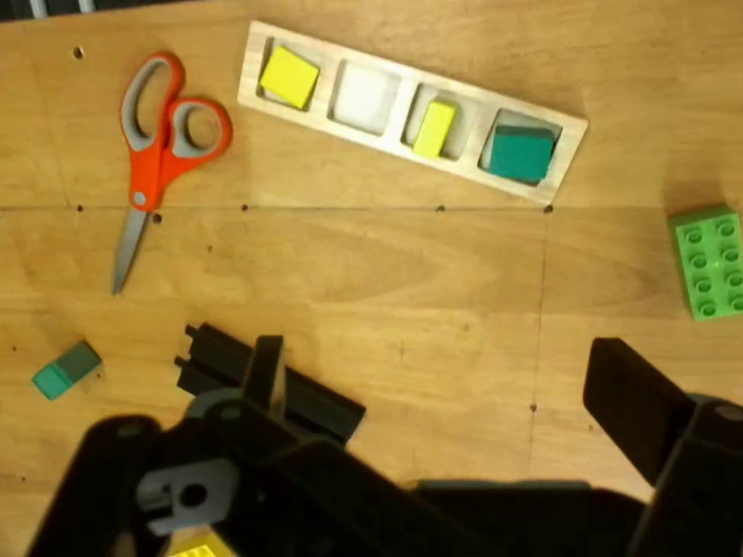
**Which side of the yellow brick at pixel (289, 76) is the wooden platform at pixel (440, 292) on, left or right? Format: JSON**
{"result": "right"}

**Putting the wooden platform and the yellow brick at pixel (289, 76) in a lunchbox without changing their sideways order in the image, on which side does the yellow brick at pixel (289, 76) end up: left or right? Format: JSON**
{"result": "left"}

